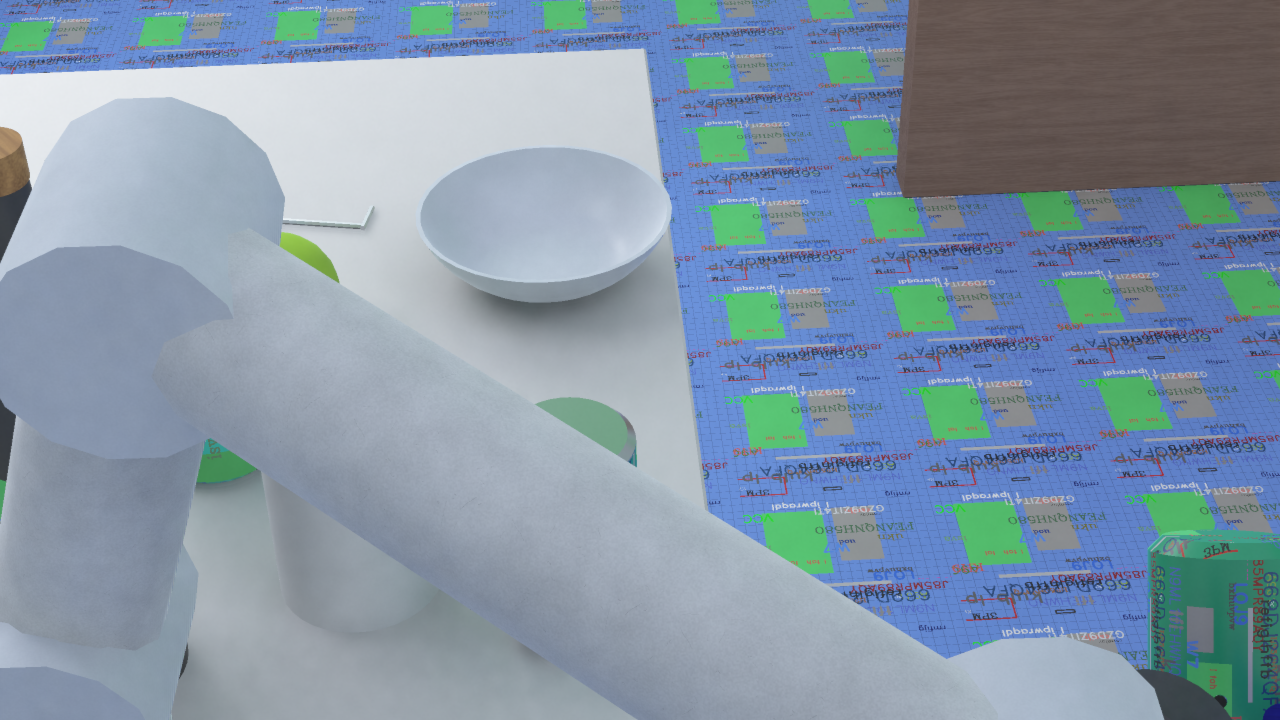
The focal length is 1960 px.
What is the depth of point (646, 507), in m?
0.595
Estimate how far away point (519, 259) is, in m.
1.267
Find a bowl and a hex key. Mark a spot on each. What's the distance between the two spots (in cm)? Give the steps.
Bowl: at (544, 221), depth ≈ 130.0 cm
Hex key: at (332, 223), depth ≈ 130.6 cm
Difference across the image ≈ 14.2 cm
Depth difference = 130.6 − 130.0 = 0.6 cm
Total distance = √(difference across the image² + depth difference²) = √(14.2² + 0.6²) = 14.2 cm
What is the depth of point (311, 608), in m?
0.998
